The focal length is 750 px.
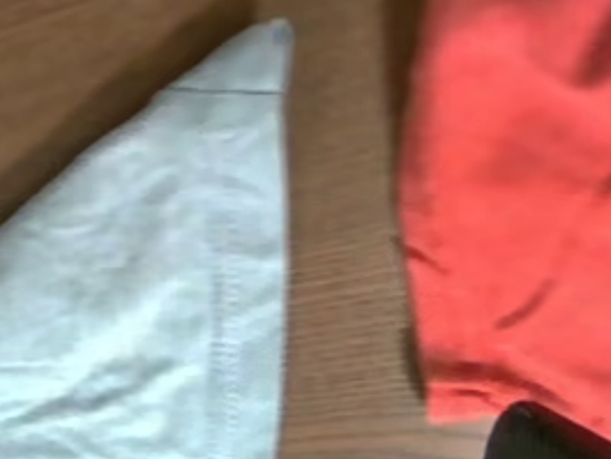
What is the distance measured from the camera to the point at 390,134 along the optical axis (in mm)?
213

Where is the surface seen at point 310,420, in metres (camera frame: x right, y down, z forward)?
(0.000, 0.060, 0.247)

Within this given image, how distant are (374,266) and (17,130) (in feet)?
0.370

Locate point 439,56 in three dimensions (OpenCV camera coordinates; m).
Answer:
(0.031, -0.041, 0.185)

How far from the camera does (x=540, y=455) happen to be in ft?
0.308

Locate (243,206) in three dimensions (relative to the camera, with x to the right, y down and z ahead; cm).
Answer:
(-1.8, -0.7, 21.4)

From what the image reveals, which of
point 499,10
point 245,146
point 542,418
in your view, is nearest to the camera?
point 542,418

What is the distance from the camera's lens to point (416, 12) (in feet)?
0.659

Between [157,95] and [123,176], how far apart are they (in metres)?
0.028

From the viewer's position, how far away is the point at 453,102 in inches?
7.49

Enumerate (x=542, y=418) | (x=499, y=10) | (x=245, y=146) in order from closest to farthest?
1. (x=542, y=418)
2. (x=499, y=10)
3. (x=245, y=146)

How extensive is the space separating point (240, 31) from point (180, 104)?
26 mm

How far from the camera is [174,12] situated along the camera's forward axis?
0.199 metres

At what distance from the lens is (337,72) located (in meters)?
0.206

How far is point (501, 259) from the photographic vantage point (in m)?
0.208

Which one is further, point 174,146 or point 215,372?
point 215,372

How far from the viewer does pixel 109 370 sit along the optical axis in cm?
24.0

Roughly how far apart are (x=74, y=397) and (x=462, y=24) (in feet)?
0.541

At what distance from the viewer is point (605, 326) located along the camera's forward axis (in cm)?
21.3

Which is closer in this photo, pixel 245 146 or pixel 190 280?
pixel 245 146

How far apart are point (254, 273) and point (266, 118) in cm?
5.0

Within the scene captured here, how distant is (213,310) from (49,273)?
5.2cm
